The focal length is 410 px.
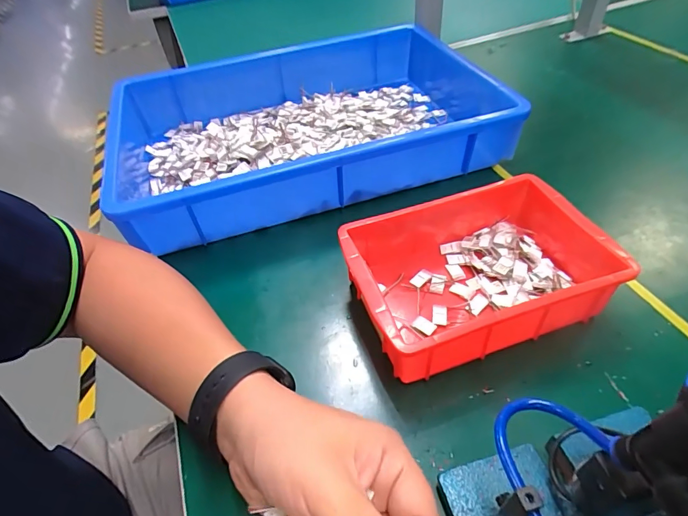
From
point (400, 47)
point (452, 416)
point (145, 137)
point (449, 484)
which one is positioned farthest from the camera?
point (400, 47)

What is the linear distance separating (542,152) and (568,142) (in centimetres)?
3.4

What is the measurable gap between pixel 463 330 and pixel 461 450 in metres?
0.083

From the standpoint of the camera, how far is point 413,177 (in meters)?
0.443

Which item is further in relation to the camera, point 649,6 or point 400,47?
point 649,6

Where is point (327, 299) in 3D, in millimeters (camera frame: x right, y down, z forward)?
(-14, 37, 370)

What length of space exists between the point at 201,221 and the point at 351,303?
159 mm

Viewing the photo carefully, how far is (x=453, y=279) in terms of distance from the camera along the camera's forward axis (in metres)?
0.368

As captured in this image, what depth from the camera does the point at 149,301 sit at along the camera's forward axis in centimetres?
29.4

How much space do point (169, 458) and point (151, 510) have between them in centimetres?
5.2

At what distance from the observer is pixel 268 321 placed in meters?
0.364

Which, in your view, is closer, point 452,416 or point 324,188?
point 452,416

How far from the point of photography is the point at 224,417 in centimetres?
23.8

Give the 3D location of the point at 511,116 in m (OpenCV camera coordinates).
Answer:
(0.165, -0.140, 0.409)

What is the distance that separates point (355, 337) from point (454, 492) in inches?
5.21

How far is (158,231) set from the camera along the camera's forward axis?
0.378 m

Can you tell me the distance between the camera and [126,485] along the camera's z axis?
448 mm

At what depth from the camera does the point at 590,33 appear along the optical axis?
0.662 metres

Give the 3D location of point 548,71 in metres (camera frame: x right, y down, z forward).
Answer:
(0.292, -0.265, 0.589)

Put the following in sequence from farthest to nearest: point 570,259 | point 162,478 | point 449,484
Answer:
point 162,478 → point 570,259 → point 449,484

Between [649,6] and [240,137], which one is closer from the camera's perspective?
[240,137]

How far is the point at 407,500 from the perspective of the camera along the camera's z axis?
0.664ft

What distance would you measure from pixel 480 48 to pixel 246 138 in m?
0.416
